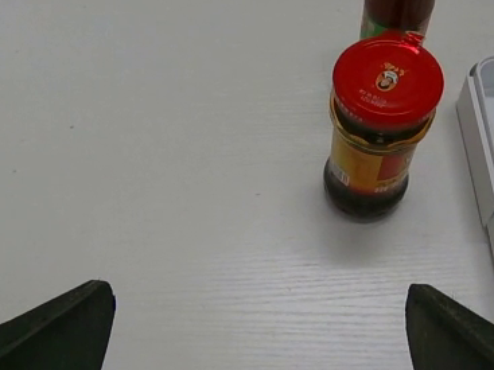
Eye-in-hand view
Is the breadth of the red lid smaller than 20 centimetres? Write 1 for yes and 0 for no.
1
